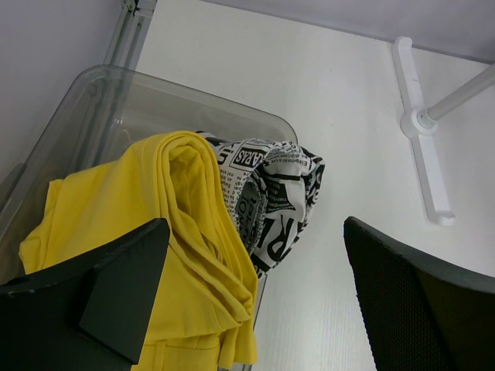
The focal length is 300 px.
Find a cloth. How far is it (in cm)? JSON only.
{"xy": [271, 177], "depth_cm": 32.2}
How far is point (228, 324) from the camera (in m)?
0.30
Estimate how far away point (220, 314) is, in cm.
29.6
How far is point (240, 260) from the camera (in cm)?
31.6
